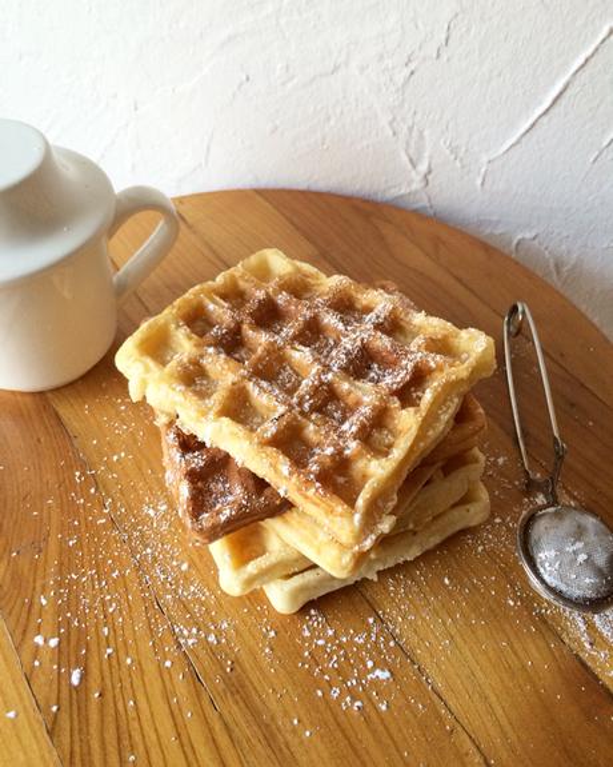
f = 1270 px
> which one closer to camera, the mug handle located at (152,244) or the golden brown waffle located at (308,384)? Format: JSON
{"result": "golden brown waffle"}
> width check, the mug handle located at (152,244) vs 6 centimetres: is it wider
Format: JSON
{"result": false}
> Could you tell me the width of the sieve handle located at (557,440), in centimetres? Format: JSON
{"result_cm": 1.6}
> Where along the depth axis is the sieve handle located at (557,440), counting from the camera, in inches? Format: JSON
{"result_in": 18.5}
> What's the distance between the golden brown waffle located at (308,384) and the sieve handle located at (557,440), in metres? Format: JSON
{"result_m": 0.100}
